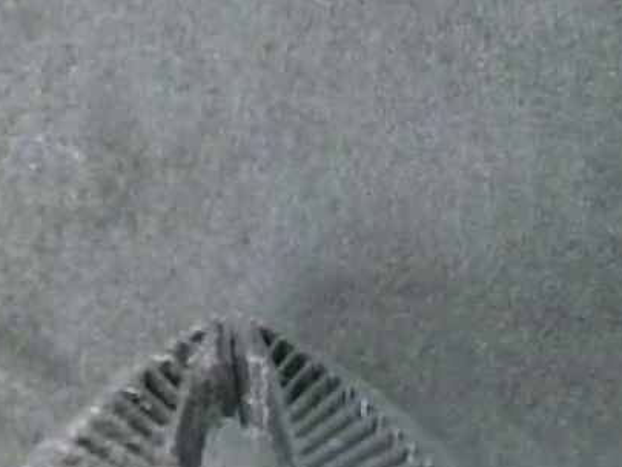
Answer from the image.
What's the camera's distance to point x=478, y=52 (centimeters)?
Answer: About 15 centimeters.
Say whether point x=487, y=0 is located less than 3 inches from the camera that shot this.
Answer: No
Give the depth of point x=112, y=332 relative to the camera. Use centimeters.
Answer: It's 15 centimeters away.
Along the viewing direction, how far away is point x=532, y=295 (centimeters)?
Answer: 15 centimeters, roughly.
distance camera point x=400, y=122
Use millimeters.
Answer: Maybe 151 millimeters.
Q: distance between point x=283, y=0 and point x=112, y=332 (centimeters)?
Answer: roughly 8 centimeters
